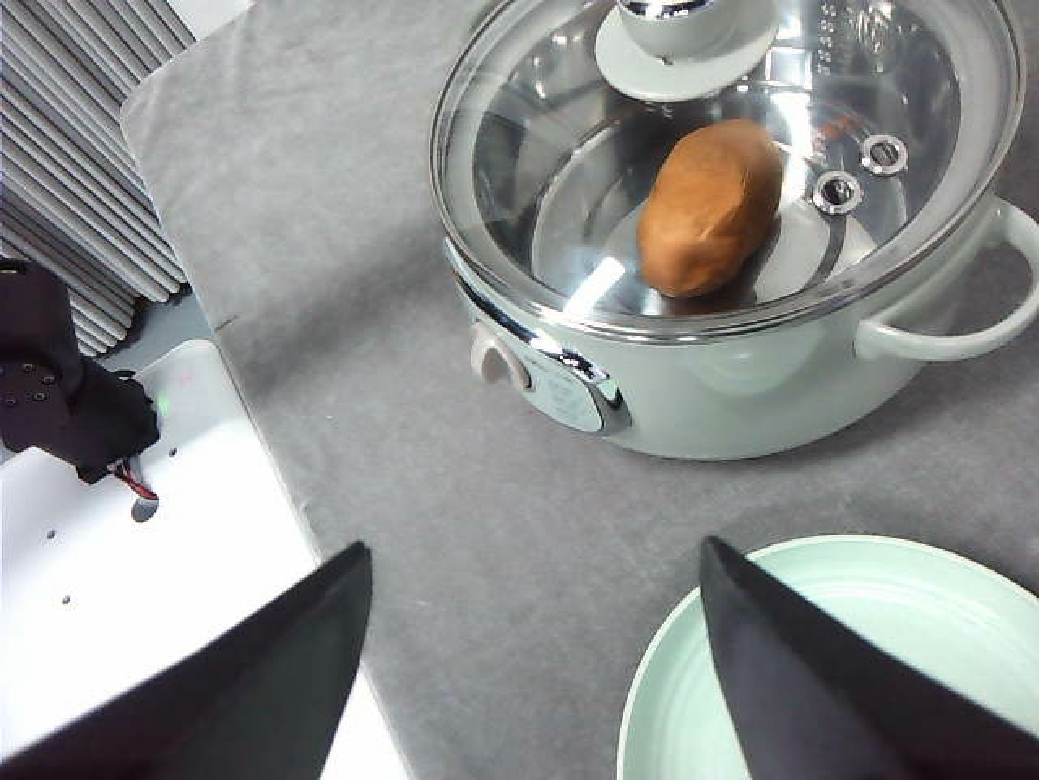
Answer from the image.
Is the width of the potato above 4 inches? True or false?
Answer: False.
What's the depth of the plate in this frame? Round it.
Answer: Approximately 12 inches.
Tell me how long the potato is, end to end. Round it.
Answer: Approximately 3 inches.
